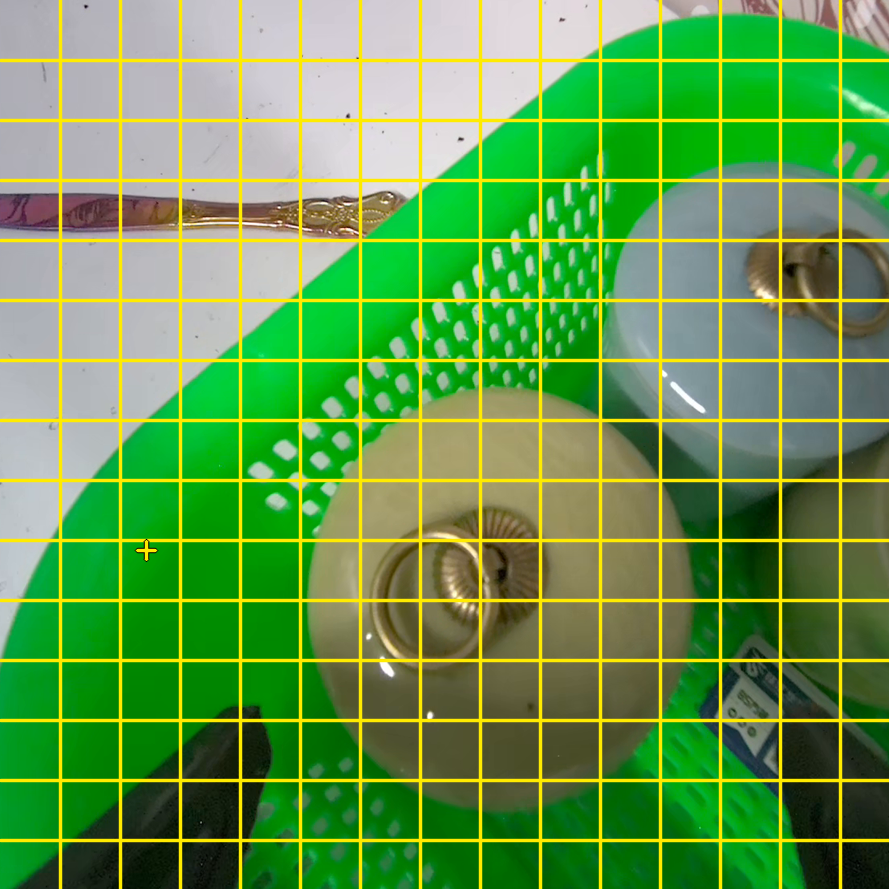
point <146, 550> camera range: 114 millimeters.
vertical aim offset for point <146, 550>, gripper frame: Up 15 millimeters.
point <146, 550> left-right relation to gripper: Left.
